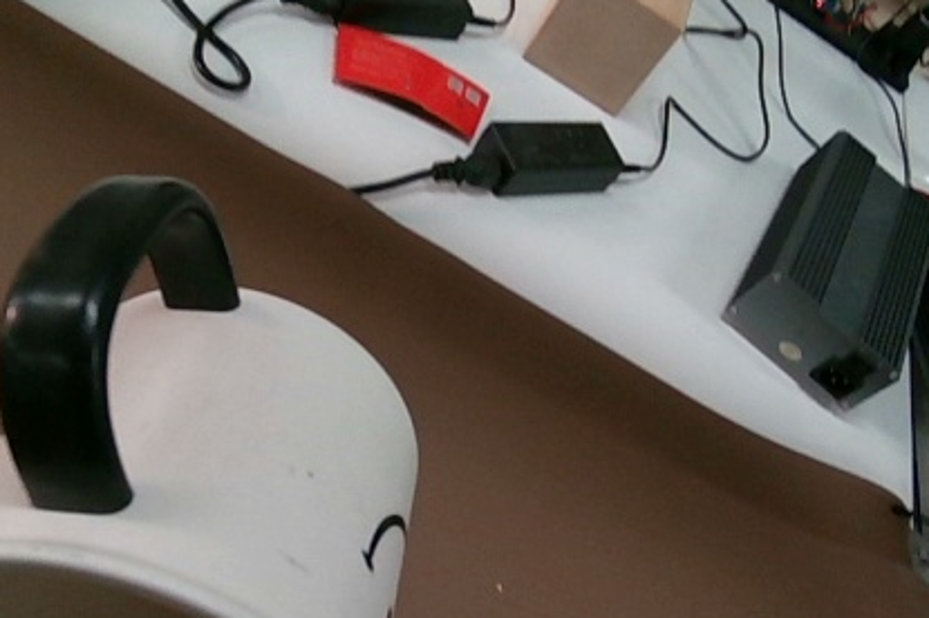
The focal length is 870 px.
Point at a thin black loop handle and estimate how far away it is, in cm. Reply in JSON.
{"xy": [50, 368], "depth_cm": 11.4}
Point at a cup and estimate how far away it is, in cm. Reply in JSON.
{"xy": [166, 558], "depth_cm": 12.2}
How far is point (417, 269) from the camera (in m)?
0.54
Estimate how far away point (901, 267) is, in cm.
68.4
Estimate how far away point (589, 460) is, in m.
0.52
